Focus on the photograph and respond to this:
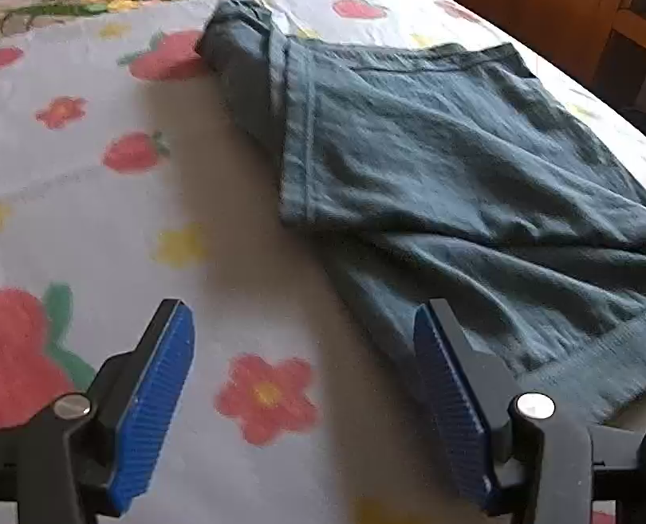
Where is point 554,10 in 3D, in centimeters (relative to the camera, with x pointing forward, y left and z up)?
(116.2, -68.0, 69.5)

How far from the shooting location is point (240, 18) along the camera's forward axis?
11.09 inches

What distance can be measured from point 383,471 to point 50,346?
5.01 inches

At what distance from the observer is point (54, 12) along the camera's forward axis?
951mm

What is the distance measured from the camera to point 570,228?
0.207 m

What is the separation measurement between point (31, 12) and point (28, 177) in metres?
1.084

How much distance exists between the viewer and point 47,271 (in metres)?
0.186

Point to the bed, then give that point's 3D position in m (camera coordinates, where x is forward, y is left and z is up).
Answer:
(7, 213), at (0.203, 0.153, 0.018)

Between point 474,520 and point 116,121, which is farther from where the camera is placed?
point 116,121

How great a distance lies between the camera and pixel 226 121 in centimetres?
26.3

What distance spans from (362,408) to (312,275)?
0.197ft

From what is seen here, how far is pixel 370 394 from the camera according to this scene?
0.554ft

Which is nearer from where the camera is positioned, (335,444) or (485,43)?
(335,444)

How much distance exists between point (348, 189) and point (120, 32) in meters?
0.260

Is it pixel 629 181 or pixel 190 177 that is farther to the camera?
pixel 629 181

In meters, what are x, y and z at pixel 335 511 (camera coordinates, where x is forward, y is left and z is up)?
(0.141, -0.004, -0.080)

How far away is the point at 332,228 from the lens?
0.194m

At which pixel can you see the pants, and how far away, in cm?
[453,182], 22.2 cm

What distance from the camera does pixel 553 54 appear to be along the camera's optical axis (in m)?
1.242
